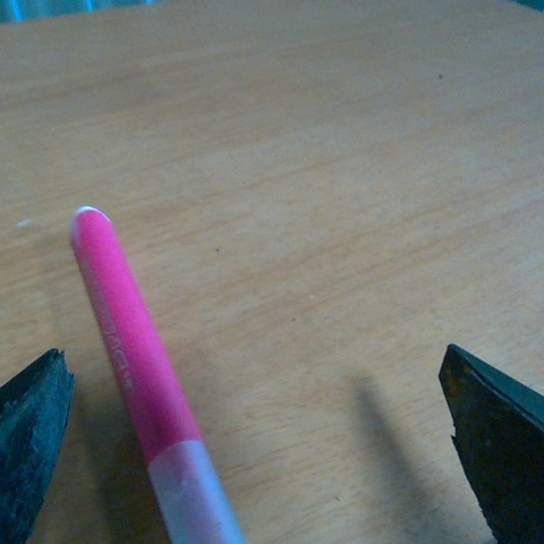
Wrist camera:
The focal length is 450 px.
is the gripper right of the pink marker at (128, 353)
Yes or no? yes
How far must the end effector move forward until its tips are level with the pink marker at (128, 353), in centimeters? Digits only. 1.8
